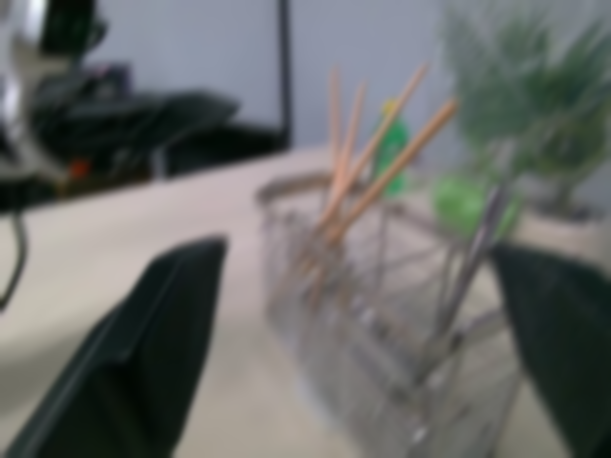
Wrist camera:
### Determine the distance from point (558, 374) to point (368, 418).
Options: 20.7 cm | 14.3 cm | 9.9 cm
20.7 cm

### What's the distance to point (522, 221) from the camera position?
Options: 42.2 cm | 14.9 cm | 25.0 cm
42.2 cm

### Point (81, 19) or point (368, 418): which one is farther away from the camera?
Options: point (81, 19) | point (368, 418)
point (368, 418)

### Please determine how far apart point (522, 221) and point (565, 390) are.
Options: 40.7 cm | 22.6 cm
40.7 cm

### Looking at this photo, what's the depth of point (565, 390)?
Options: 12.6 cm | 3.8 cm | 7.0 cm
7.0 cm

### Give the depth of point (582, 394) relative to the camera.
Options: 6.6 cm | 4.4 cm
6.6 cm

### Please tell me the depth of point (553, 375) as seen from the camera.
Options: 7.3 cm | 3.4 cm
7.3 cm

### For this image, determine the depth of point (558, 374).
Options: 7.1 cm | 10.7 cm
7.1 cm

